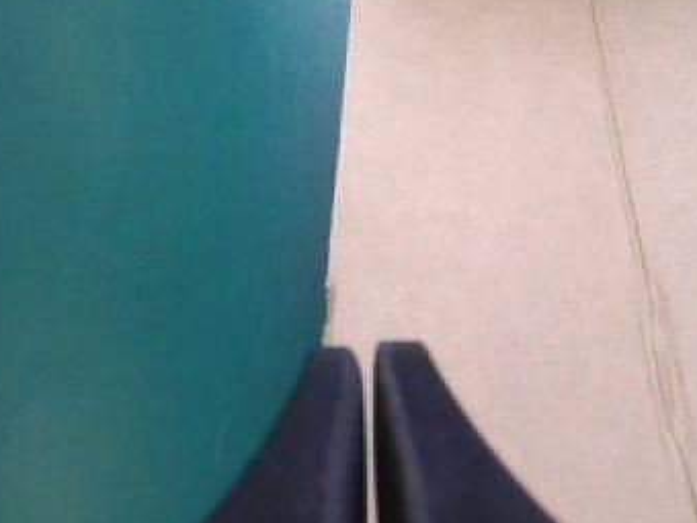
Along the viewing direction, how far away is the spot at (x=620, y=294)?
about 31.3 centimetres
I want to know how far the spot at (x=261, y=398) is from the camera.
about 31.0 centimetres
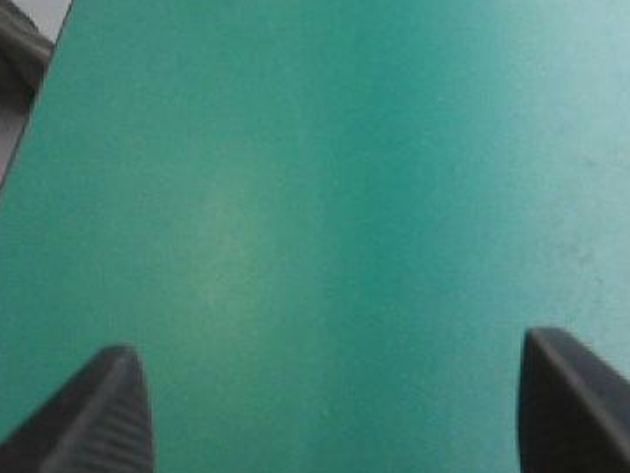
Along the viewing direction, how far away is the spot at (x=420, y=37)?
about 49.0 centimetres
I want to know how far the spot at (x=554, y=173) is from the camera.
about 42.4 centimetres
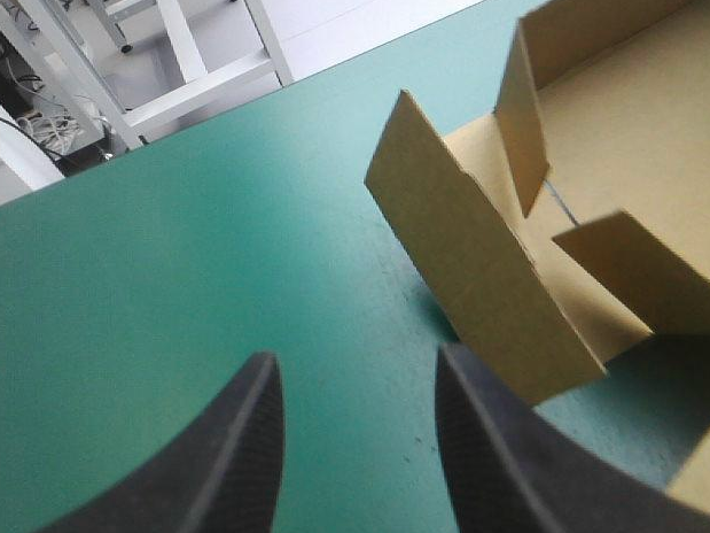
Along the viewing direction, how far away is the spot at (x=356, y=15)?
about 217.0 centimetres
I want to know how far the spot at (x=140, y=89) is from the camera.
about 229.6 centimetres
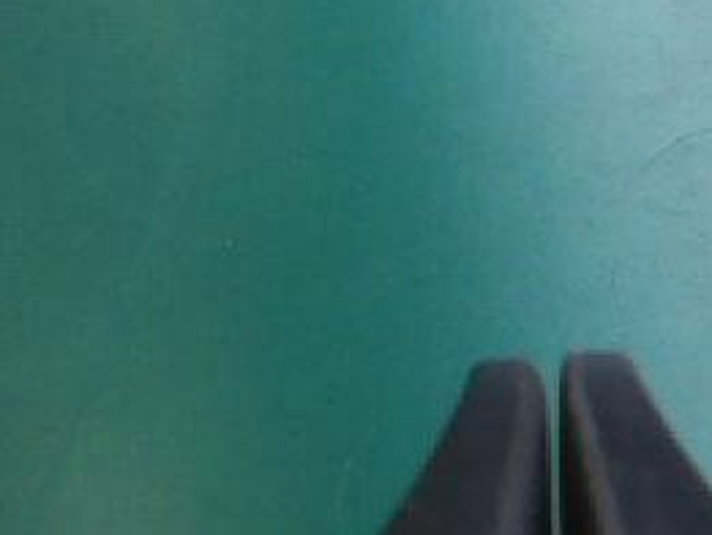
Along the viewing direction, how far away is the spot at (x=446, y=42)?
about 39.5 centimetres
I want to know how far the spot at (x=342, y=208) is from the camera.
about 36.0 centimetres
